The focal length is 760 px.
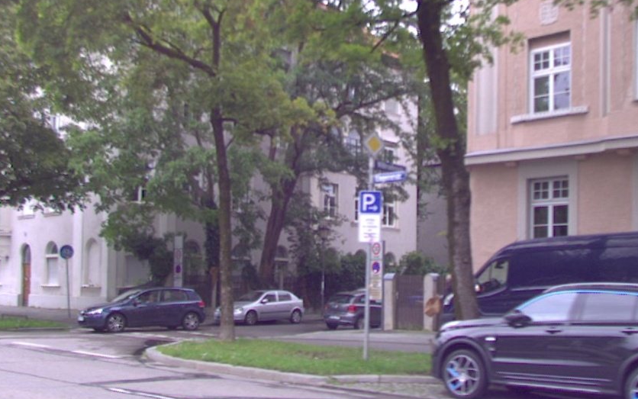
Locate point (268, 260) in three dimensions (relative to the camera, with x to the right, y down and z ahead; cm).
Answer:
(-247, 296, 3769)

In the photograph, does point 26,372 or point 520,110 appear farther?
point 520,110

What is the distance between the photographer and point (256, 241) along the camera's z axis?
35.0 meters

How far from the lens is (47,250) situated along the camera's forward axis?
4056 centimetres

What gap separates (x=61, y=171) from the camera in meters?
26.8

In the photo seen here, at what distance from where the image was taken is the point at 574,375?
9432 millimetres

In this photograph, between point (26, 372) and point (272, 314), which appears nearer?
point (26, 372)

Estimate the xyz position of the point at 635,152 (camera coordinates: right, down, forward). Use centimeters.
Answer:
(797, -113, 1888)

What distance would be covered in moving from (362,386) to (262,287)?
80.2ft

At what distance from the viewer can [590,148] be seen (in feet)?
63.7

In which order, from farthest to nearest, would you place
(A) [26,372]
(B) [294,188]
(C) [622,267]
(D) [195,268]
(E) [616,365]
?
(B) [294,188] → (D) [195,268] → (C) [622,267] → (A) [26,372] → (E) [616,365]

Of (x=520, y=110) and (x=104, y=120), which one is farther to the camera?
(x=104, y=120)

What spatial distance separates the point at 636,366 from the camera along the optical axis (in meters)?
8.89

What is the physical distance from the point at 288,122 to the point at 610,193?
8741mm

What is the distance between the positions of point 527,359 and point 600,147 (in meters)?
10.9

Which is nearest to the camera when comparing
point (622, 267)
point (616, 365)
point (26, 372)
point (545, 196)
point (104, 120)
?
point (616, 365)

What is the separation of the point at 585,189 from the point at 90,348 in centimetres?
1369

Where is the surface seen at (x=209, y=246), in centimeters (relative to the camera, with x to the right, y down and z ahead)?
(-489, 206, 3451)

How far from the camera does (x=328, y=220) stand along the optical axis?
127 feet

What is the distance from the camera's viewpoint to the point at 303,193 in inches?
1684

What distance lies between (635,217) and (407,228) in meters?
30.9

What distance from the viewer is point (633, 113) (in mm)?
18513

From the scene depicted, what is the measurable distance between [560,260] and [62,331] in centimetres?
1847
